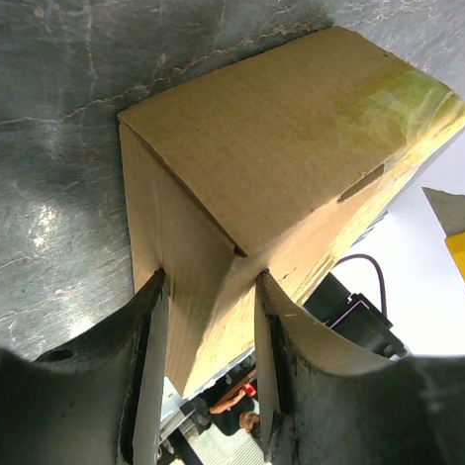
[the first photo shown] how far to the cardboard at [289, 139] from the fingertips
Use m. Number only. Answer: 0.070
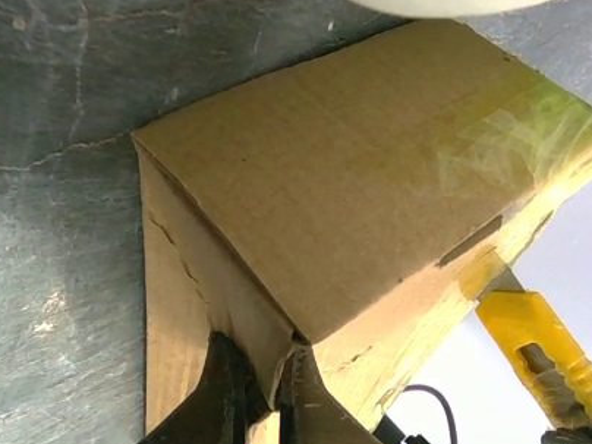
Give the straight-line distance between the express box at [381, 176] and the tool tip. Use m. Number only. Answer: 0.062
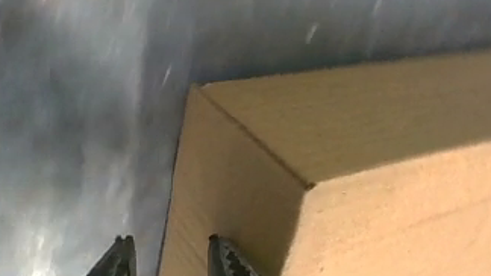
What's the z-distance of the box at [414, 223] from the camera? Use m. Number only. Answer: 0.146
